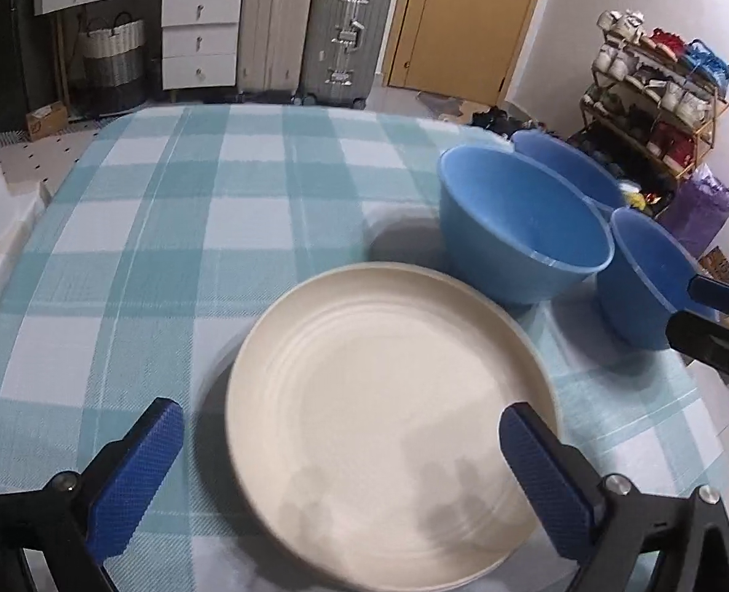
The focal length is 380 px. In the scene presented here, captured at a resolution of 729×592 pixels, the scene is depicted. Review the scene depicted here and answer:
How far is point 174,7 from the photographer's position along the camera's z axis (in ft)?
4.128

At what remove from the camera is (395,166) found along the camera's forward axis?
518 millimetres

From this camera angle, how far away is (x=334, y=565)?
0.163 m

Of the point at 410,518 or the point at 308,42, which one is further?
the point at 308,42

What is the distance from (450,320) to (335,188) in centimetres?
23.4

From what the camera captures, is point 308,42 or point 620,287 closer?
point 620,287

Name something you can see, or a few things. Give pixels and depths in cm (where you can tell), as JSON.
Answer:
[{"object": "table", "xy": [203, 202], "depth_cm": 38.0}, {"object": "shoe rack", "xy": [658, 86]}]

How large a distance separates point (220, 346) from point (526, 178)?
1.230ft

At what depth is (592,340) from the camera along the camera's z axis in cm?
36.7

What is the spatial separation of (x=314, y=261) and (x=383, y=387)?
14.5 cm

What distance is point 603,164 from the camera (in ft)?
5.282

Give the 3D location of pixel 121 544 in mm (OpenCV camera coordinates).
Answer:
(-56, 60, 60)

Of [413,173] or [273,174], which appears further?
[413,173]

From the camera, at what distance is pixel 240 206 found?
15.23 inches

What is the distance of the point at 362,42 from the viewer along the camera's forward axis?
158.4 centimetres

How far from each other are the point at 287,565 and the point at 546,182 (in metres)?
0.447

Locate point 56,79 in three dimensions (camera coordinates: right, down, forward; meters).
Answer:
(-1.762, -1.263, 1.338)

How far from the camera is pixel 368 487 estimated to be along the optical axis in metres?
0.222
